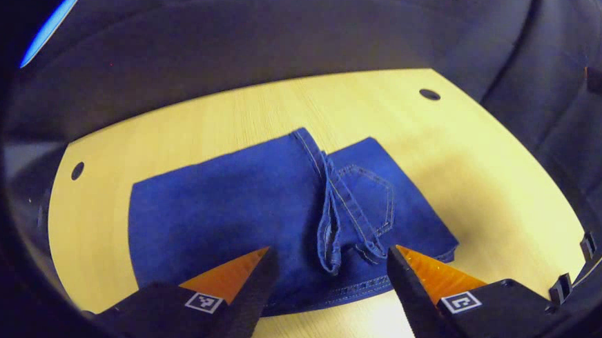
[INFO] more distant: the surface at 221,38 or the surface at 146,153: The surface at 146,153.
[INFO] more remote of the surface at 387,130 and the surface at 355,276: The surface at 387,130.
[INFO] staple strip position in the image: Not in view.
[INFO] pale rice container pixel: Not in view.
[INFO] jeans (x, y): 224,212
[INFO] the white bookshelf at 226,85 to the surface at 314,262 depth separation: No white bookshelf in view.
